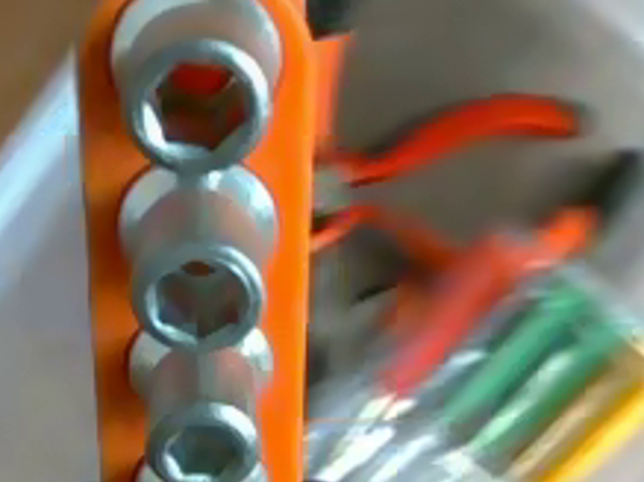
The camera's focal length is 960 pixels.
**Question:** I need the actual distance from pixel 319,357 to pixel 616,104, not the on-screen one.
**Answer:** I'd say 0.123 meters.

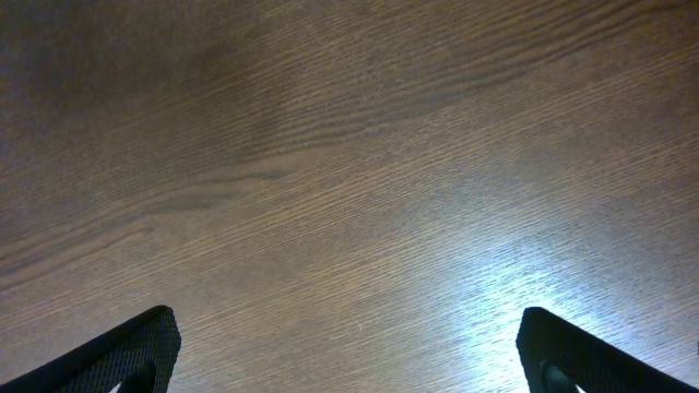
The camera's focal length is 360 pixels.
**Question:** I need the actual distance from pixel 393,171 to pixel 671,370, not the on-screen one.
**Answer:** I'd say 0.241 meters.

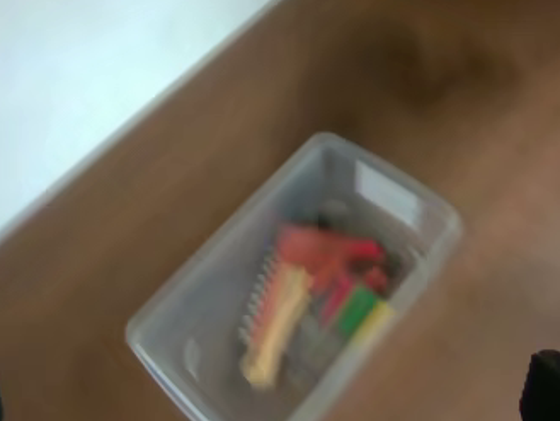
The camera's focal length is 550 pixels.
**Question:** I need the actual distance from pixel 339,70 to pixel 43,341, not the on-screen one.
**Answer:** I'd say 0.541 meters.

